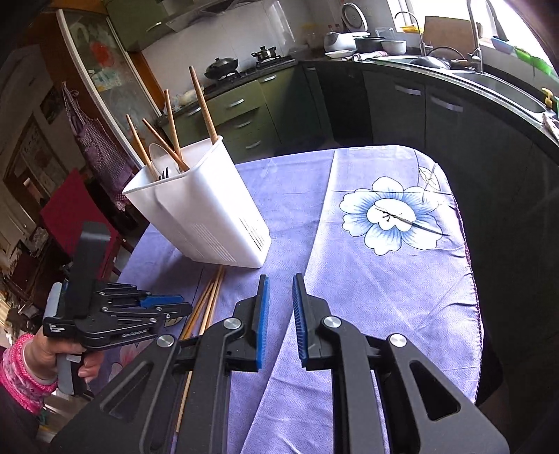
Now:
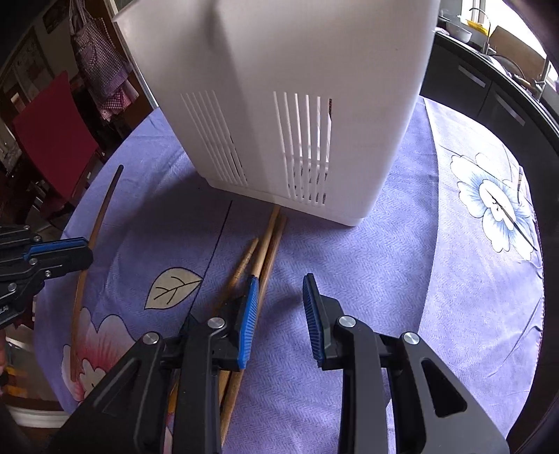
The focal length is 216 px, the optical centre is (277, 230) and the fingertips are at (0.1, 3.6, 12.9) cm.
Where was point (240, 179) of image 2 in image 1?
[201, 255]
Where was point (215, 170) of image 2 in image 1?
[189, 252]
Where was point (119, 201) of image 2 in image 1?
[146, 275]
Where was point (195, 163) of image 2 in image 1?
[180, 250]
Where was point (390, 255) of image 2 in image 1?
[279, 279]
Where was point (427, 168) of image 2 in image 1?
[314, 216]
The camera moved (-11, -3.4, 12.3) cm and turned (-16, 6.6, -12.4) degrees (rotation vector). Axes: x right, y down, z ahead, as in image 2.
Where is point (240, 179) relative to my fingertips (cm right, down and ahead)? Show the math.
In image 1: (201, 255)
Lens distortion: too large to triangulate
Depth ≈ 14.5 cm
Right of the camera = (x - centre x) * depth / focal length = (240 - 277) * 14.5 / 216 = -2.5 cm
Down from the camera = (y - centre y) * depth / focal length = (179 - 230) * 14.5 / 216 = -3.4 cm
Offset = (right, down, depth) - fingertips = (-2.5, -3.4, 14.5) - (0.1, 3.6, 12.9) = (-2.6, -7.0, 1.6) cm
Between the fingers? no
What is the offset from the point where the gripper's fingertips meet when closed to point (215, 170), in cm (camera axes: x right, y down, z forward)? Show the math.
In image 1: (189, 252)
Lens distortion: too large to triangulate
Depth ≈ 14.8 cm
Right of the camera ≈ -4.5 cm
Down from the camera ≈ -4.3 cm
Offset = (right, down, depth) - fingertips = (-4.5, -4.3, 14.8) - (0.1, 3.6, 12.9) = (-4.6, -7.9, 1.9) cm
Between the fingers? no
